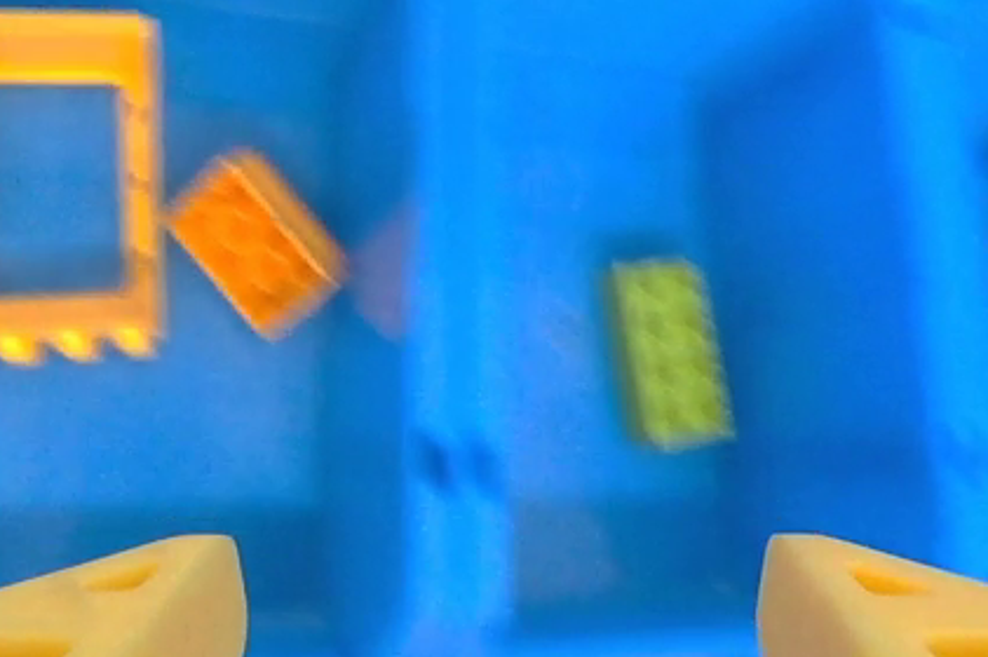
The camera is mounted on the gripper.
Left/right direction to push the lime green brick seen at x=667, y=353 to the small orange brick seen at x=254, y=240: left.
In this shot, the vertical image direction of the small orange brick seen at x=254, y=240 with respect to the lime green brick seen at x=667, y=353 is up.
